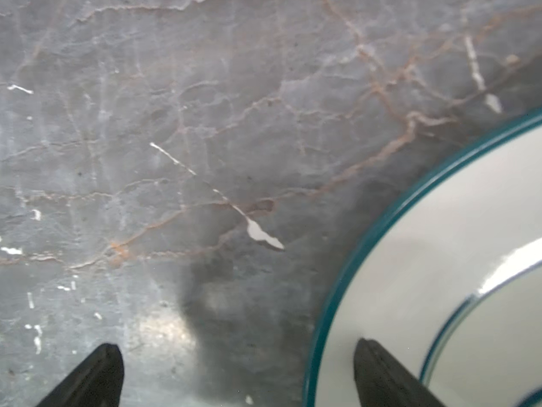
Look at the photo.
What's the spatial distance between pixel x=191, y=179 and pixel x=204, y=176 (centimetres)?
Around 0.6cm
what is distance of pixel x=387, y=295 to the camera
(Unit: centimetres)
Around 10.0cm
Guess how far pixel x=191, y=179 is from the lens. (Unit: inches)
Around 4.5in
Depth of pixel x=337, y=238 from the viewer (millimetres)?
Around 106mm
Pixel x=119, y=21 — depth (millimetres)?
Around 116mm
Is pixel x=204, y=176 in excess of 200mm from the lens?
No
